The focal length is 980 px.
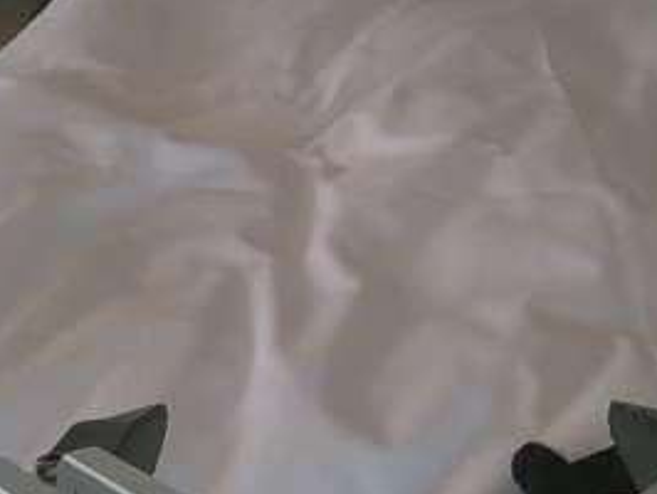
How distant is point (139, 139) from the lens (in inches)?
26.25

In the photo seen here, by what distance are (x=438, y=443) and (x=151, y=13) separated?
63.1 cm

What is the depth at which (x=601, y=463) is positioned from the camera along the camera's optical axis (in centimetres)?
40.8

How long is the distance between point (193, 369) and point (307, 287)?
9.5 centimetres

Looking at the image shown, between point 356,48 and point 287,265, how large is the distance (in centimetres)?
37.7

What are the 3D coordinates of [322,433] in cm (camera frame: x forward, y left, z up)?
(44.1, 0.3, -8.3)

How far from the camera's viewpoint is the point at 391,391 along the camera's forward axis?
468mm

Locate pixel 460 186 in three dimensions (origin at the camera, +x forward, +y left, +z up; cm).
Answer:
(64.6, -8.8, 4.1)

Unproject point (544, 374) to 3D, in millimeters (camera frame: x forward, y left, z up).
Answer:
(480, -106, -62)

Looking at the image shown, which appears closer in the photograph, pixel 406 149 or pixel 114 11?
pixel 406 149

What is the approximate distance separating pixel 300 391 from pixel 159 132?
11.00 inches

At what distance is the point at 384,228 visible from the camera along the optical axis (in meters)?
0.605

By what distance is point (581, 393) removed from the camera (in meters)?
0.467

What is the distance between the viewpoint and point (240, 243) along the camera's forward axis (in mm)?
581

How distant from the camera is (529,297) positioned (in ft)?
1.763

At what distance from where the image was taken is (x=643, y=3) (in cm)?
105.4

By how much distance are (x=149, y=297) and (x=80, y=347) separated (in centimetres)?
5.5

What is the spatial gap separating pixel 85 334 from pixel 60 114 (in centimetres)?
23.8

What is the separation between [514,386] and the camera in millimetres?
471
